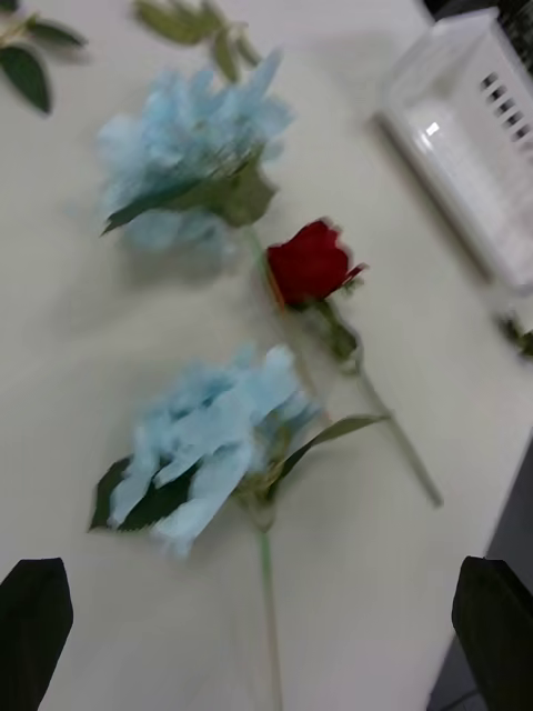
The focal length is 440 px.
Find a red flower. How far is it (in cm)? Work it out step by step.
Pixel: (315, 262)
Edges: (278, 283), (342, 246)
Size in the image = sqrt((342 - 278)^2 + (283 - 246)^2) = 74 px
Real size: about 6.5 cm
Depth = focal length * real size / size in the image = 440 * 6.5 / 74 = 38.6 cm
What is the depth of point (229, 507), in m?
0.323
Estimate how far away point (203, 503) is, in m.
0.224
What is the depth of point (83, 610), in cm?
25.5
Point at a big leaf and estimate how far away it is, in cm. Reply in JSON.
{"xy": [354, 423], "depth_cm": 39.4}
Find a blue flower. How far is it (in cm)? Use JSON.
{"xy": [235, 420], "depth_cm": 23.5}
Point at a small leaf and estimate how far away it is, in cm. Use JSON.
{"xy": [54, 33], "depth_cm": 35.4}
